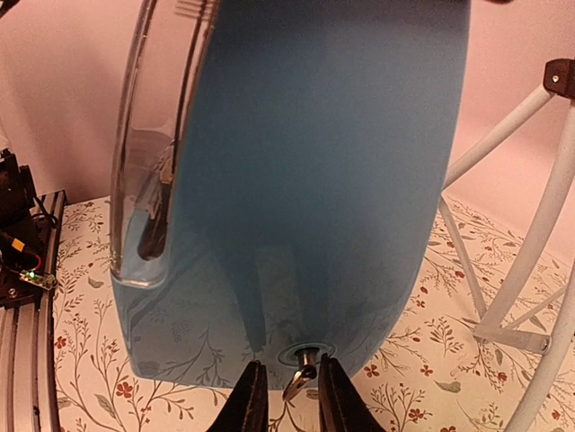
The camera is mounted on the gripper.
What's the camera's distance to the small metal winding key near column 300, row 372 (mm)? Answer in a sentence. The small metal winding key near column 300, row 372 is at a depth of 93 millimetres.
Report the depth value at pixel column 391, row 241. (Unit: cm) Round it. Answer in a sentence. From the viewpoint of this photo, pixel column 391, row 241 is 7 centimetres away.
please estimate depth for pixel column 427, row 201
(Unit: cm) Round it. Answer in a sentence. Measured from the camera, pixel column 427, row 201 is 7 centimetres away.
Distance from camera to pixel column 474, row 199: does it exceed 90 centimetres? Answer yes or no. No
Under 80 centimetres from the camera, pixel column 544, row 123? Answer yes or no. Yes
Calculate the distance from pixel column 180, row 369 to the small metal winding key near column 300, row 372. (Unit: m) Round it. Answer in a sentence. From pixel column 180, row 369 to the small metal winding key near column 300, row 372 it is 0.04 metres.
